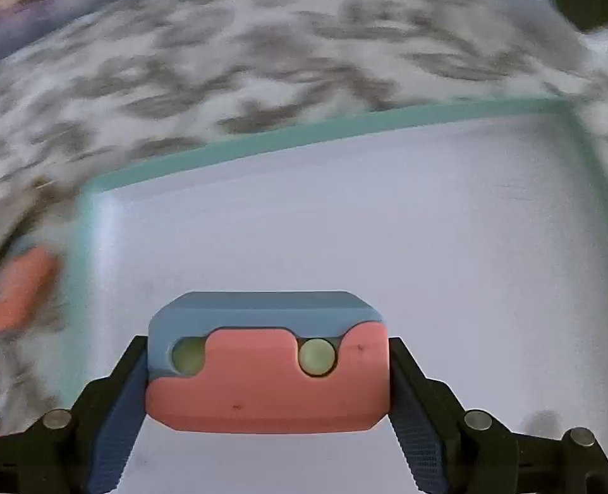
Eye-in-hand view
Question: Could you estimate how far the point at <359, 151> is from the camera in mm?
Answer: Around 213 mm.

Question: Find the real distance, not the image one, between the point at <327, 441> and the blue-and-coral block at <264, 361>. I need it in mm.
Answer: Around 89 mm.

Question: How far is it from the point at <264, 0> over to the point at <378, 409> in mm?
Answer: Around 326 mm.

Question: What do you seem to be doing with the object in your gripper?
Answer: You seem to be moving it into or out of the white tray with the green rim.

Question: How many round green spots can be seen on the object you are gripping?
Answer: There are two round green spots.

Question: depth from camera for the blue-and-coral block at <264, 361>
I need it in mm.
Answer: Around 101 mm.

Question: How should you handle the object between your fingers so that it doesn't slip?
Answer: Keep a steady, gentle grip.

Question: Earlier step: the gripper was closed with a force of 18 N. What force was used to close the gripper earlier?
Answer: 18 N

